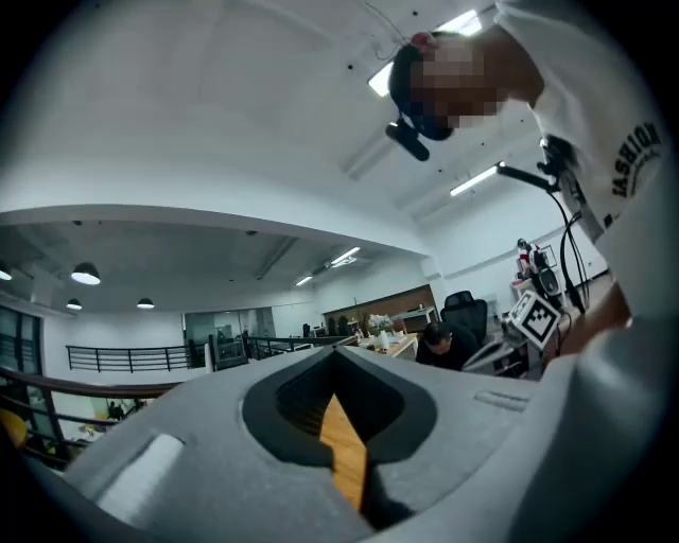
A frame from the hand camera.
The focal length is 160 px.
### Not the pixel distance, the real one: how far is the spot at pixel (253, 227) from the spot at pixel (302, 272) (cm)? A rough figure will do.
They're about 544 centimeters apart.

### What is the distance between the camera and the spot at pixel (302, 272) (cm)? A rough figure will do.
It's about 674 centimeters away.

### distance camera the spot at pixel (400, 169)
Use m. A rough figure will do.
The spot at pixel (400, 169) sits about 2.69 meters away.

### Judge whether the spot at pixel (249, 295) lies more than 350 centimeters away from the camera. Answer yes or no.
yes

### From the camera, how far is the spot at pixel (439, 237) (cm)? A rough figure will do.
The camera is 405 centimeters from the spot at pixel (439, 237).

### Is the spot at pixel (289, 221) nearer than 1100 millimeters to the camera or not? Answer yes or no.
no

